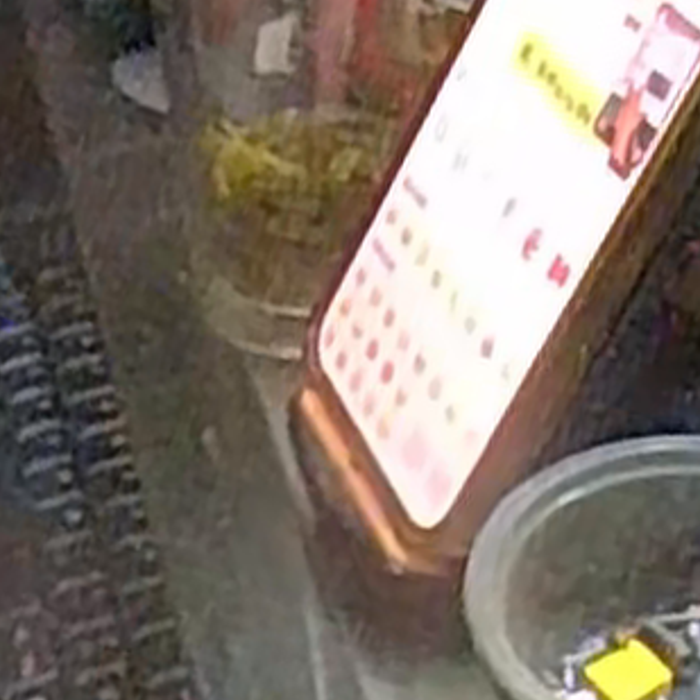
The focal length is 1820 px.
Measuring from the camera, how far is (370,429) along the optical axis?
374 millimetres

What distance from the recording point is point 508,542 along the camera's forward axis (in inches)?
12.51

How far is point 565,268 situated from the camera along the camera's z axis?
32.3cm

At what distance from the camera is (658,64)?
31.4 centimetres

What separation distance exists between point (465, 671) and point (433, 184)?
0.321ft

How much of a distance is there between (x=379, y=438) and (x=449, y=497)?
0.105ft

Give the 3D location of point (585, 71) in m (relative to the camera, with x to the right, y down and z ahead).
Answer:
(0.044, -0.052, 0.334)

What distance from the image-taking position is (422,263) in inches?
14.52

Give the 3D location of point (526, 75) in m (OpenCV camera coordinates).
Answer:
(0.034, -0.053, 0.350)

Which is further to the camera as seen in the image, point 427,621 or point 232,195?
point 232,195

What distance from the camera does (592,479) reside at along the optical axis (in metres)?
0.33

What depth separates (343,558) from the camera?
14.39 inches

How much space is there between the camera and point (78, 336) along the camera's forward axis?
0.63m

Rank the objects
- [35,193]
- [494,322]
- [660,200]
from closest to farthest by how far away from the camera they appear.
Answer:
[660,200]
[494,322]
[35,193]

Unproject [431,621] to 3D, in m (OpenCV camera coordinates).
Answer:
(0.016, 0.053, 0.352)

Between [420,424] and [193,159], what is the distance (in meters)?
0.11

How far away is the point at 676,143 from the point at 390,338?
0.283 ft

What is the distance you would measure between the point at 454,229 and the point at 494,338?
33 millimetres

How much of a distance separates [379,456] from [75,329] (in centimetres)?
28.6

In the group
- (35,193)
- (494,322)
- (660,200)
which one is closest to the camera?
(660,200)

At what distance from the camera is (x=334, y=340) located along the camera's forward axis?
1.285 feet

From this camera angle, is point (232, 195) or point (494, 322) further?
point (232, 195)
